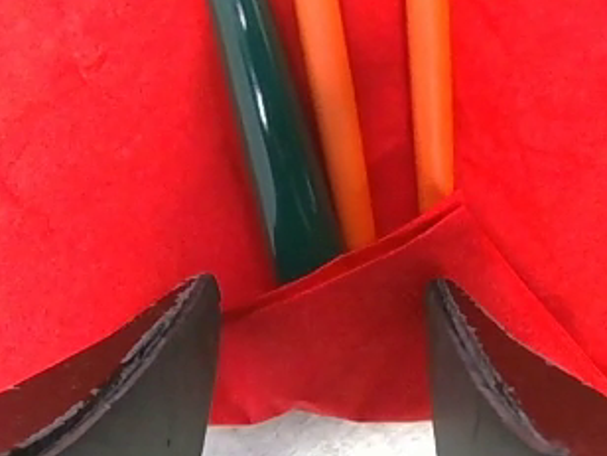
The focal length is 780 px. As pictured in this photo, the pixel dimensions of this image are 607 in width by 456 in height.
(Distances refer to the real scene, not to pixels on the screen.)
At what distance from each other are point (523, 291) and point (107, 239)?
0.084 m

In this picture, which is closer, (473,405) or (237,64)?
(473,405)

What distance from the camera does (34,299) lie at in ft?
0.513

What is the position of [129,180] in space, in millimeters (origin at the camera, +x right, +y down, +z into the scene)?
(-34, -9, 154)

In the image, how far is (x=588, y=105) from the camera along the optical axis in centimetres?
16.1

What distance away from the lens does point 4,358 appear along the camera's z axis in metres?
0.158

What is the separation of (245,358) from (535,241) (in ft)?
0.219

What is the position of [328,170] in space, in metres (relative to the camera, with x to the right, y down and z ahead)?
(0.005, -0.011, 0.155)

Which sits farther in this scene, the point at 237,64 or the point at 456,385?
the point at 237,64

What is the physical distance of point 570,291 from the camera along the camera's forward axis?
0.555 feet

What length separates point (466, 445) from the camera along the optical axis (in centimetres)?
9.9

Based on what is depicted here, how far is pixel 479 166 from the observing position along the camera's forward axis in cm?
16.1

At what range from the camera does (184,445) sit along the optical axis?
0.121 meters

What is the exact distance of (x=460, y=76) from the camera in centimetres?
15.7

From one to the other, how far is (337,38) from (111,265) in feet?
0.207

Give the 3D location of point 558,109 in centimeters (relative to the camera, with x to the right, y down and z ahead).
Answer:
(5.4, -2.5, 16.0)

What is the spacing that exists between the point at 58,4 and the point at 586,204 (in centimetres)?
11.5

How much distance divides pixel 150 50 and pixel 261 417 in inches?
3.05

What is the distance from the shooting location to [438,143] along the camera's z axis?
0.155 m

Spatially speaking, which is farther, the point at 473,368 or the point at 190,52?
the point at 190,52

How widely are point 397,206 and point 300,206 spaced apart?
2.3 cm
